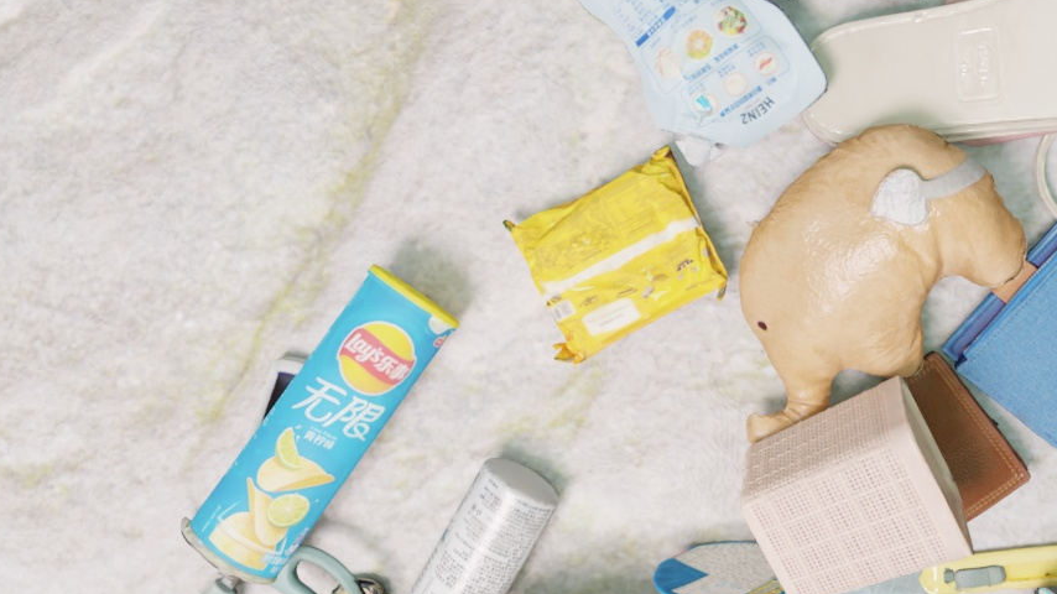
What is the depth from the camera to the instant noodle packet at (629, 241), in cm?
75.3
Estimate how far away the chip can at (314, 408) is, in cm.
75.2
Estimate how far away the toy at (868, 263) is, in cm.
71.2
